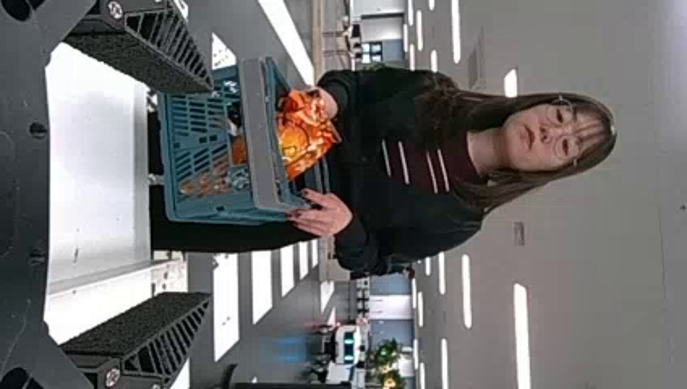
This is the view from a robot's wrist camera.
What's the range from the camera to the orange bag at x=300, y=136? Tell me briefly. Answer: It's roughly 0.74 m from the lens.
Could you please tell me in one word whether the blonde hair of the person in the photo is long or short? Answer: Brown
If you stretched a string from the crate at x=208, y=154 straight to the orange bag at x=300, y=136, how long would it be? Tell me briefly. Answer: It comes to 0.19 m.
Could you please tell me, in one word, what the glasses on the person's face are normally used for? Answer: Seeing
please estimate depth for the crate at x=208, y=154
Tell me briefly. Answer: Roughly 0.65 m.
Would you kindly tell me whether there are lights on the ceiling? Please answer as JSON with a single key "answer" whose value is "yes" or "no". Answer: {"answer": "yes"}
